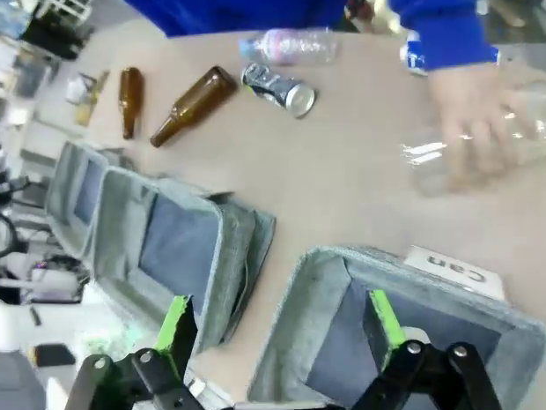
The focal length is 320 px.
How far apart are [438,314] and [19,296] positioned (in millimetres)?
2858

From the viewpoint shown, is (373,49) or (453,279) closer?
(453,279)

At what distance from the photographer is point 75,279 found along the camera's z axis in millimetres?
2229

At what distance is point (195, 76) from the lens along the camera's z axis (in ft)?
1.95

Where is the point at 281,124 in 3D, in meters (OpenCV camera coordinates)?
(0.013, -0.121, 0.469)

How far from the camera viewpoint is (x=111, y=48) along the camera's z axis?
286.3cm

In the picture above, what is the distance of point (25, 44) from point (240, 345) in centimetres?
498.0

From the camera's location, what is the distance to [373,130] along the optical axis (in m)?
0.40

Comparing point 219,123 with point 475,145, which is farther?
point 219,123

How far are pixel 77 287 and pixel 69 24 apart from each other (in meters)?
3.97

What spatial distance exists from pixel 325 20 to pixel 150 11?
0.38m

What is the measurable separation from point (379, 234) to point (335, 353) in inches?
6.18

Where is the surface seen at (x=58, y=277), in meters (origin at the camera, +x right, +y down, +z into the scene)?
(-1.730, 0.577, 2.111)

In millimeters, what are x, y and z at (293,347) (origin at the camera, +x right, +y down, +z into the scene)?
(26, 182, 378)

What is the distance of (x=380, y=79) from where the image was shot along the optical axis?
402 mm

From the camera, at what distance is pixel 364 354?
0.34 metres

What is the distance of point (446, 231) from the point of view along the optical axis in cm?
32.9

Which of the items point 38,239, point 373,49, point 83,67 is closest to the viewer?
point 373,49

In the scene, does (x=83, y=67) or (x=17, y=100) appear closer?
(x=17, y=100)

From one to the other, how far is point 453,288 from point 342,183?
20.1cm

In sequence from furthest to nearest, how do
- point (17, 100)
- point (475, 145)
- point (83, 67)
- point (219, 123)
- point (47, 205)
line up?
point (83, 67) → point (17, 100) → point (47, 205) → point (219, 123) → point (475, 145)

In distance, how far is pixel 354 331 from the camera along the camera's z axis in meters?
0.36

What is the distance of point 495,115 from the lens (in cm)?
24.0
